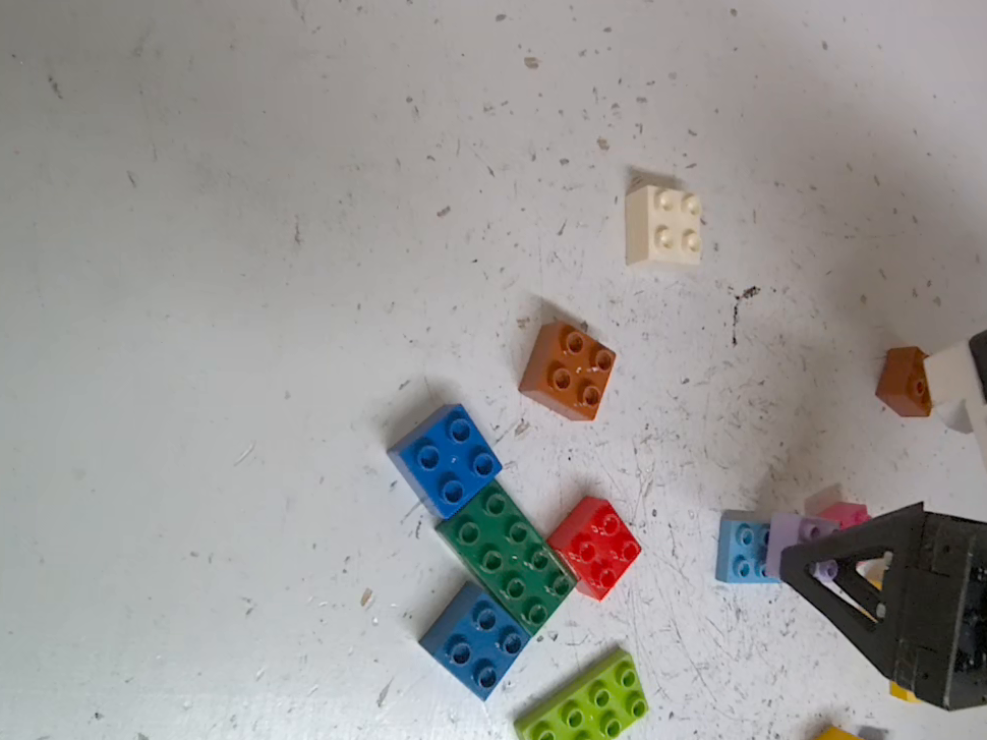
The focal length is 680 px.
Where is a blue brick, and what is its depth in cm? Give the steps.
Location: (445, 457)
Edge pixels: (420, 425), (475, 494)
Span in the image = sqrt((475 - 420)**2 + (494 - 425)**2) = 88 px
True span ~ 3.4 cm
Depth = focal length * true span / span in the image = 680 * 3.4 / 88 = 26.3 cm
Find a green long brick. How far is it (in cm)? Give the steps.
Location: (492, 537)
Edge pixels: (482, 583), (540, 535)
Span in the image = sqrt((540 - 482)**2 + (583 - 535)**2) = 75 px
True span ~ 3.2 cm
Depth = focal length * true span / span in the image = 680 * 3.2 / 75 = 29.0 cm
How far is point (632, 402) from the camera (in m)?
0.335
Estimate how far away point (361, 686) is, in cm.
27.4
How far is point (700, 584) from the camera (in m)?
0.362
